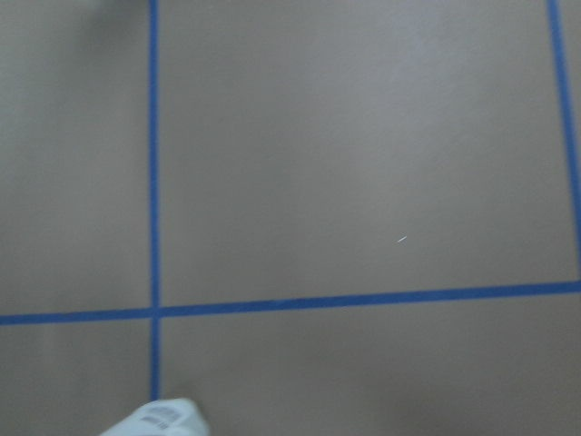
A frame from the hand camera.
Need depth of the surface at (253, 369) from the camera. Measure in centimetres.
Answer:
About 39.3 cm.
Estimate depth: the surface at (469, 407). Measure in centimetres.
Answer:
About 36.3 cm.
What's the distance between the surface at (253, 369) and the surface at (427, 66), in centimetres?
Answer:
About 33.5 cm.
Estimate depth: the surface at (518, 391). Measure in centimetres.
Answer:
About 36.0 cm.
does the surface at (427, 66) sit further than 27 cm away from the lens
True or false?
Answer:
True.
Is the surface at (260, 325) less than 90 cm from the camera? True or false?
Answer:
True.
